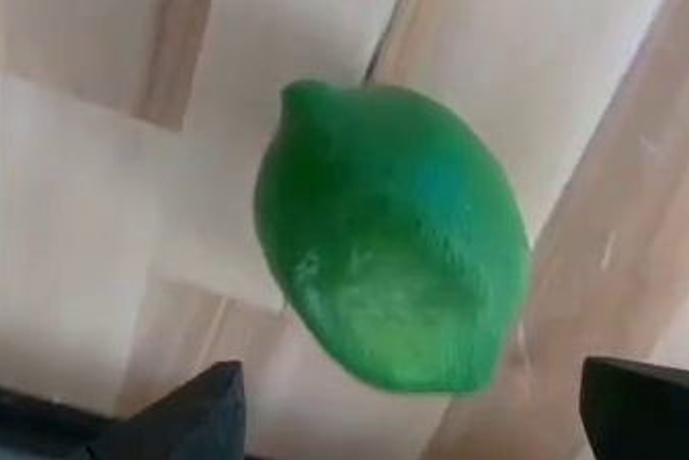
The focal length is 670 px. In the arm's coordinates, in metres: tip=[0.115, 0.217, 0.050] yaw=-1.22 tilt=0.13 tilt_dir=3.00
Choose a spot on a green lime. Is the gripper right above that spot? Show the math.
Green lime: at (392, 270)
Where the gripper would land: (418, 341)
Offset right in the image: about -0.005 m
Offset up in the image: about 0.015 m
Image right, in the arm's axes = (cos(yaw), sin(yaw)) = (cos(-1.22), sin(-1.22)) = (0.344, -0.939)
Image up, in the arm's axes = (-sin(yaw), cos(yaw)) = (0.939, 0.344)
Move = offset right * image right + offset up * image up = -0.005 * (0.344, -0.939) + 0.015 * (0.939, 0.344) = (0.012, 0.010) m
Target = tip + move = (0.115, 0.217) + (0.012, 0.010) = (0.127, 0.227) m
Distance to move = sqrt(0.012^2 + 0.010^2) = 0.016 m
Lined up (within 0.02 m)? 0.016 < 0.02, so yes
